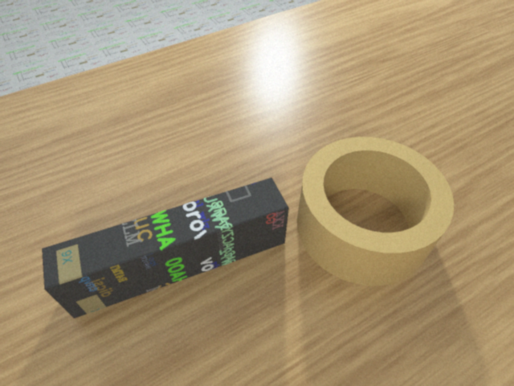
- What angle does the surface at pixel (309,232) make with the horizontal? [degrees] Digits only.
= 90
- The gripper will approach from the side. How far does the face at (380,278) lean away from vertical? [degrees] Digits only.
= 0
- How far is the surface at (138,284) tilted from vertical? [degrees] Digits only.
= 0
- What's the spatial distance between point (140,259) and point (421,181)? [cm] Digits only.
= 20.7
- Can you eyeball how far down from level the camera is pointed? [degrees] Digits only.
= 52
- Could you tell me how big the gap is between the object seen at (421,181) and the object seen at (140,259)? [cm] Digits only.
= 1.3
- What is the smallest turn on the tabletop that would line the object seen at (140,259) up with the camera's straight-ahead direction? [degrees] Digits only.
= 68
